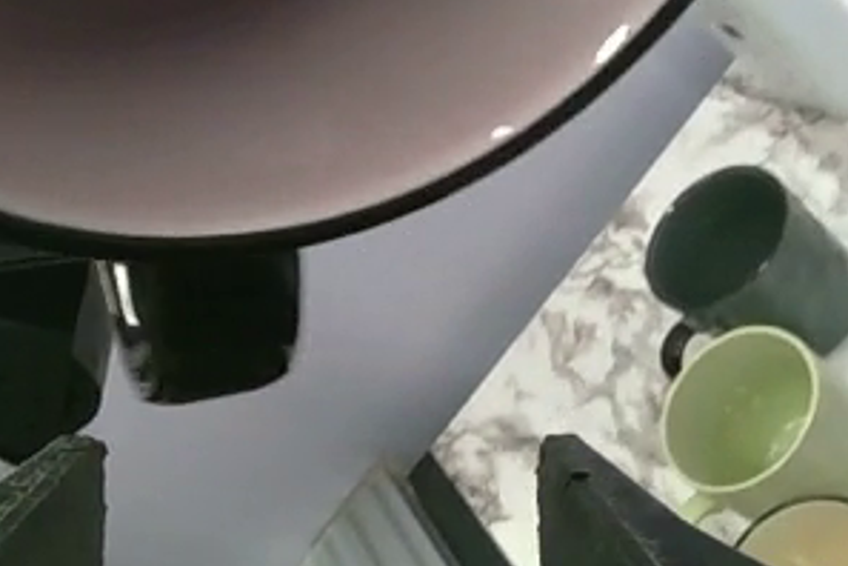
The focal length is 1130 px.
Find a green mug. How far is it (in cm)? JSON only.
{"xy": [760, 373], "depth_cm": 57.4}
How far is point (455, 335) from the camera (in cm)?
86.6
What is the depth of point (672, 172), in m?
0.799
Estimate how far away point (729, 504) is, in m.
0.536
